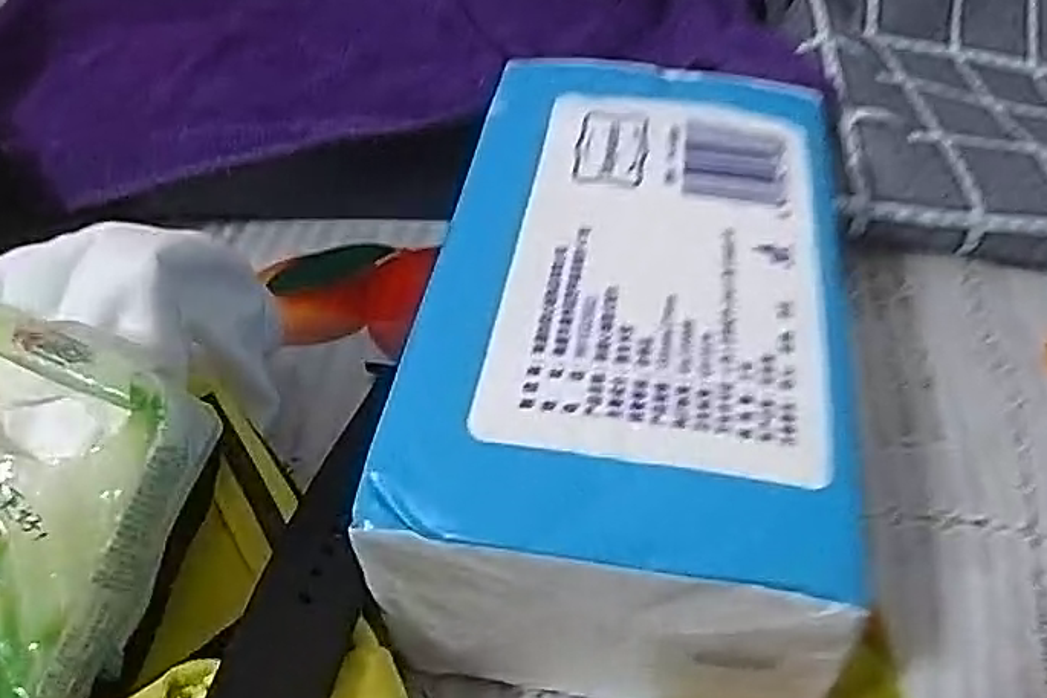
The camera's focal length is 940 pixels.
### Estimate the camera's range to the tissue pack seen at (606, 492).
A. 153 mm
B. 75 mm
A.

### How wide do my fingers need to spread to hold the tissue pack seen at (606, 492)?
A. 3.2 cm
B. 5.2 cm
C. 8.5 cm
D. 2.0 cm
C.

